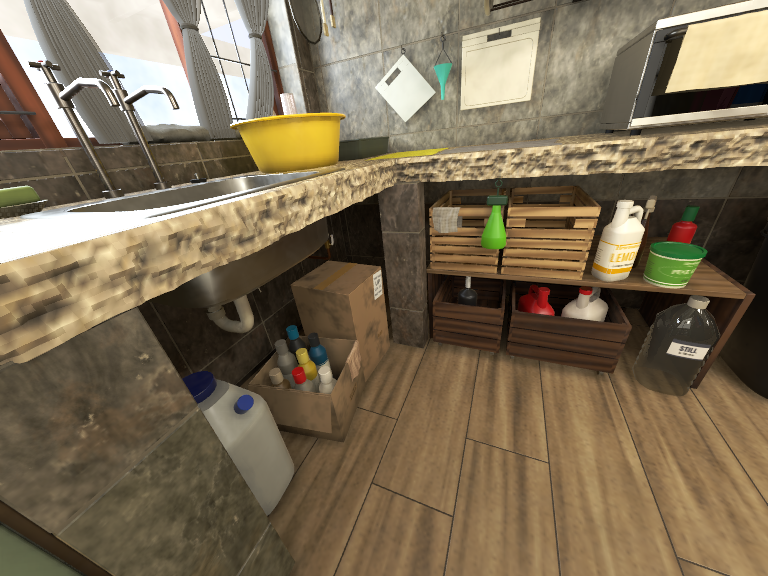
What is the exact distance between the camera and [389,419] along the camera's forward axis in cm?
107.7

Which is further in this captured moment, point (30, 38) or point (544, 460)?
point (30, 38)

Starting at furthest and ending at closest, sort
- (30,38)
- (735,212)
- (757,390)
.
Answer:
(30,38) → (735,212) → (757,390)

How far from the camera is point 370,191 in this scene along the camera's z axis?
0.897m

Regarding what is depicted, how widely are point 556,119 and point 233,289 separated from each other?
155.7cm

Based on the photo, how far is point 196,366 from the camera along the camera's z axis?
3.735ft

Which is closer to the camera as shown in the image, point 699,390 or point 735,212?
point 699,390

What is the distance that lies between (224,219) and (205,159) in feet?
2.909

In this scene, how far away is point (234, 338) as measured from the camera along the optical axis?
1.292m

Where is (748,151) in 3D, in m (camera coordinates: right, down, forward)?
(0.954, -0.357, 0.715)

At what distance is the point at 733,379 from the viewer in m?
1.082

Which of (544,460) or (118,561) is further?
(544,460)

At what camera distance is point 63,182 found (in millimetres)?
747

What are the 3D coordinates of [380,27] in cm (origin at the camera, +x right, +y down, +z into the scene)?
(-1.8, -132.0, 138.3)

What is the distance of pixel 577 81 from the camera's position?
3.946 ft

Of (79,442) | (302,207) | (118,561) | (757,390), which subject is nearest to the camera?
(79,442)

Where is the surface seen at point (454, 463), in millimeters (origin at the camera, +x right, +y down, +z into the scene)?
(235, 585, 909)

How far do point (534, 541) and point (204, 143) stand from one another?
5.567 feet

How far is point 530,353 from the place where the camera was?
1.211 m

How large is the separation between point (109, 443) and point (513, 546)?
0.916 m

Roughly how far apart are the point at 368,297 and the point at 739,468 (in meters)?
1.286

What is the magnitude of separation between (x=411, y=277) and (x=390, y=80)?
1.101 metres

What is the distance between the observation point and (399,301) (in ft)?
4.368
